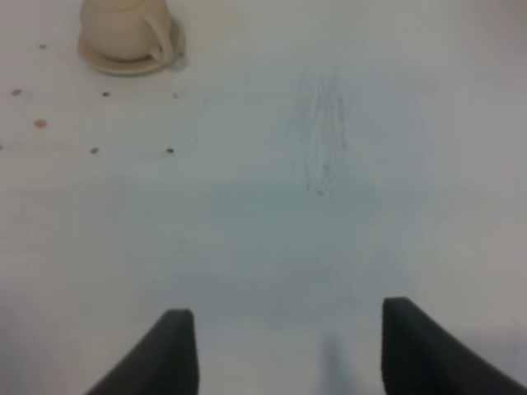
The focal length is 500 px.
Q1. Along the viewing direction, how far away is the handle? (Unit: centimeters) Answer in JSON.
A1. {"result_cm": 50.3}

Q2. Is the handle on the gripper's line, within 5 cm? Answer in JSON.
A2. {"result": false}

